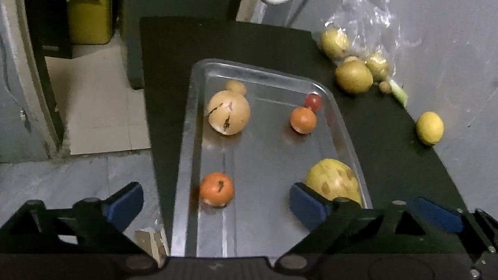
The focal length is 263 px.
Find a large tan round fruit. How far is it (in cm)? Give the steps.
Pixel: (228, 112)
Edge pixels: (221, 134), (235, 91)
Apparent size = sqrt((235 - 221)^2 + (134 - 91)^2) = 45 px
Real size: about 4.6 cm
Depth = focal length * real size / apparent size = 263 * 4.6 / 45 = 26.9 cm
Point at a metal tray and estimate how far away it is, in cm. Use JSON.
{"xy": [186, 146], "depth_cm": 24.3}
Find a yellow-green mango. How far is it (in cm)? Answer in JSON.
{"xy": [335, 181], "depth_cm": 20.9}
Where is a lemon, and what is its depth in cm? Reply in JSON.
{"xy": [429, 127], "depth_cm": 34.1}
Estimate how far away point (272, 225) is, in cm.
22.0
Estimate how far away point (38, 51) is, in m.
0.738
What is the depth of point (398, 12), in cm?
41.7
